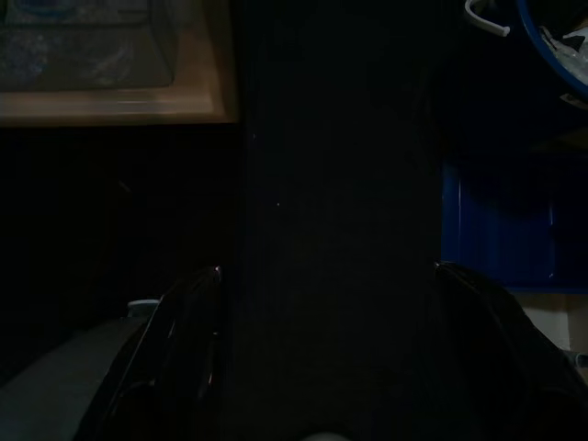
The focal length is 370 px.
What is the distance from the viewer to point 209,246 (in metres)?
0.45

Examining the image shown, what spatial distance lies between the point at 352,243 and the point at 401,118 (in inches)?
7.26

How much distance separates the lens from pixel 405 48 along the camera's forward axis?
50.7cm

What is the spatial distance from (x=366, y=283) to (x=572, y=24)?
385 mm

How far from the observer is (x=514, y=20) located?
36.5 cm

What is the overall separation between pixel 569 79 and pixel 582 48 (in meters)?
0.10

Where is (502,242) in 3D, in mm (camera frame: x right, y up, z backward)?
(276, -37, -491)

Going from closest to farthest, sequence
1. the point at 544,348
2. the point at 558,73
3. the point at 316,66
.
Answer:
the point at 544,348
the point at 558,73
the point at 316,66

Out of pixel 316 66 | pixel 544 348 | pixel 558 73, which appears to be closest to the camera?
pixel 544 348

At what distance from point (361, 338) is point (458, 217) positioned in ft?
0.67

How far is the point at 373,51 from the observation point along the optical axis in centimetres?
50.1

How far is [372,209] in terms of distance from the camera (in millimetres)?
478

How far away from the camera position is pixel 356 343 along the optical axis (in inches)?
18.02

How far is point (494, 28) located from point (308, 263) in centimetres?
33.1

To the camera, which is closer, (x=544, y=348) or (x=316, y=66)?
(x=544, y=348)

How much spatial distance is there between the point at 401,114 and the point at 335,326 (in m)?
0.29

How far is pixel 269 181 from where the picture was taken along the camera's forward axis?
46.6cm

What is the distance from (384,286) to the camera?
47.0 cm

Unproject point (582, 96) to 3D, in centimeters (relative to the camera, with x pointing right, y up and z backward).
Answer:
(28.6, 11.8, -36.6)

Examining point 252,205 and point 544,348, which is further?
point 252,205

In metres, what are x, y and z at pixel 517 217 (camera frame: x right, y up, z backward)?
(0.300, -0.004, -0.497)

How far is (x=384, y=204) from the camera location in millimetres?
481

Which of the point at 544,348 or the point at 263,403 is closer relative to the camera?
the point at 544,348
